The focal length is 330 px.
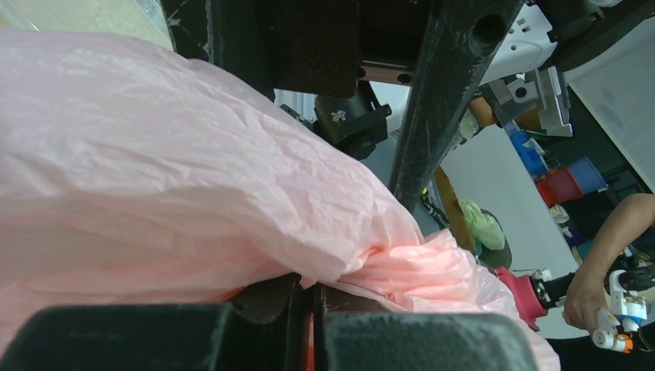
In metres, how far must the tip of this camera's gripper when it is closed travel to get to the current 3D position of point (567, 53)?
0.367

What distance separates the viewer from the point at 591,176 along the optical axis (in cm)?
220.3

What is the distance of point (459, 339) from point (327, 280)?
5.8 centimetres

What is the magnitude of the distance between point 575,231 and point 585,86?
43.27 inches

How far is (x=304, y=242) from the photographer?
0.262 ft

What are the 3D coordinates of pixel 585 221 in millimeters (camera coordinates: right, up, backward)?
(1768, -231, -2299)

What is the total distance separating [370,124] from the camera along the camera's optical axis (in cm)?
36.5

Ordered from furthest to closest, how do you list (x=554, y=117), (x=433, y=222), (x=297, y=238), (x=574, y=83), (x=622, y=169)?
1. (x=574, y=83)
2. (x=622, y=169)
3. (x=433, y=222)
4. (x=554, y=117)
5. (x=297, y=238)

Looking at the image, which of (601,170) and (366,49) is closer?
(366,49)

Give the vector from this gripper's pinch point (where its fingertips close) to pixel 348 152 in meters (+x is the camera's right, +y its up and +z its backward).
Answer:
(0.026, 0.065, -0.234)

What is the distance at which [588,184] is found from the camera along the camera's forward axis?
7.263 ft

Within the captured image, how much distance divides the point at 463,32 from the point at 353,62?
0.160 feet

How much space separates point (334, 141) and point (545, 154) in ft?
8.944

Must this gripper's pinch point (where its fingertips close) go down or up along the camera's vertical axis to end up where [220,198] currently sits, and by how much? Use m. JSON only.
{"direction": "up", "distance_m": 0.022}

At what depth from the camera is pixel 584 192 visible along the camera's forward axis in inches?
88.06

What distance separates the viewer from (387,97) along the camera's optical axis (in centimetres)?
38.1

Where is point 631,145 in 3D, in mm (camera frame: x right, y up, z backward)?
(2033, 290, -2233)

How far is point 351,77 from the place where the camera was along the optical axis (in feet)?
0.425

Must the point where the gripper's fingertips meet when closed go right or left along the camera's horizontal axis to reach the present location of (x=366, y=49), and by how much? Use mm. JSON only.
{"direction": "right", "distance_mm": 20}

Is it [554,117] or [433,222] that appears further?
[433,222]

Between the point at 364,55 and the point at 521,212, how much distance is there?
8.304 feet

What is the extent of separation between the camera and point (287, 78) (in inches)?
5.33

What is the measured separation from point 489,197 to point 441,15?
257.6cm

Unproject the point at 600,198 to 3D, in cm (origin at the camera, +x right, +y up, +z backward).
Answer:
(186.3, -6.9, -228.2)

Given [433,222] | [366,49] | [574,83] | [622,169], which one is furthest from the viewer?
[574,83]

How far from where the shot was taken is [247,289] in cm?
8.6

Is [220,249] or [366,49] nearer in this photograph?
[220,249]
